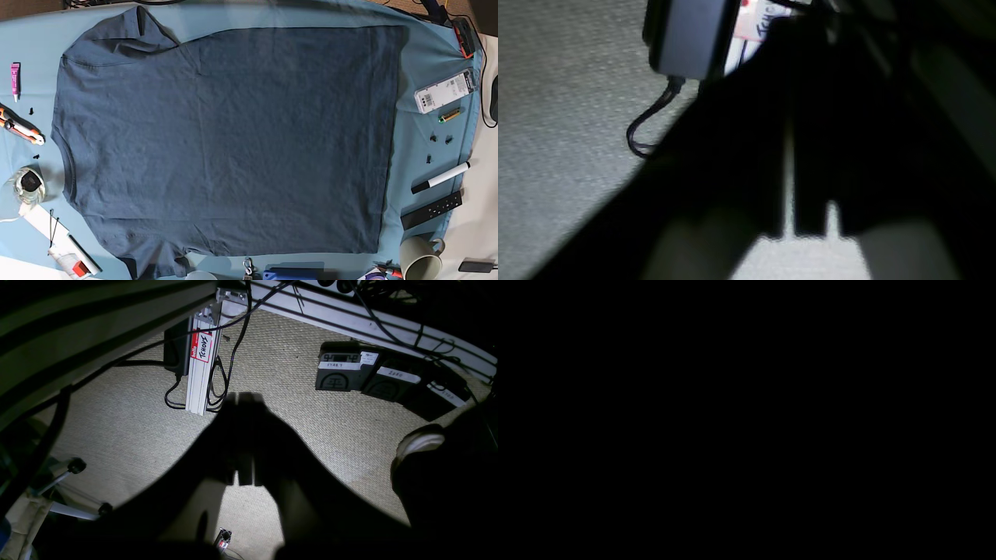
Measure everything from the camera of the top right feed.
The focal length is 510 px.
the spot at (500, 249) distance from lens (millimetres): 868
the spot at (690, 18) observed depth (millimetres): 582
measured distance the spot at (718, 34) to the spot at (591, 7) (millimetres): 163
